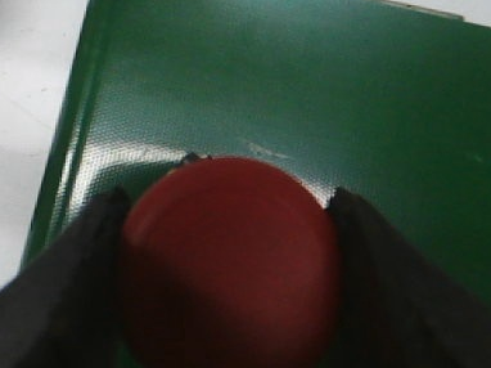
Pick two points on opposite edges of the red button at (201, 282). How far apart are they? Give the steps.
Physical span ≈ 3.8 cm
Edge pixels: (116, 282), (338, 282)
Span in pixels = 338 - 116 = 222 px
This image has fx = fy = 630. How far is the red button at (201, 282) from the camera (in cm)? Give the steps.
Depth = focal length * physical span / span in pixels = 630 * 3.8 / 222 = 10.8 cm
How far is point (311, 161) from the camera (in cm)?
18.1
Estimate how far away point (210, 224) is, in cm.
10.7
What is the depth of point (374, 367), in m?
0.095
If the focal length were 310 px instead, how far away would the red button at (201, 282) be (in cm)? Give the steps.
Depth = focal length * physical span / span in pixels = 310 * 3.8 / 222 = 5.3 cm
